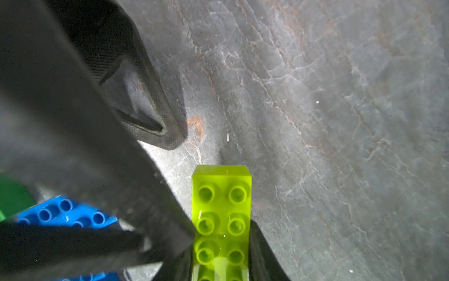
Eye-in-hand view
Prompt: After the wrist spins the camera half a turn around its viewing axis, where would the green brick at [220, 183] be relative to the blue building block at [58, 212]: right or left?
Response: Left.

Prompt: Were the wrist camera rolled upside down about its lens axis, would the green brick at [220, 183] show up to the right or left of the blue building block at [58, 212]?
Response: Left.

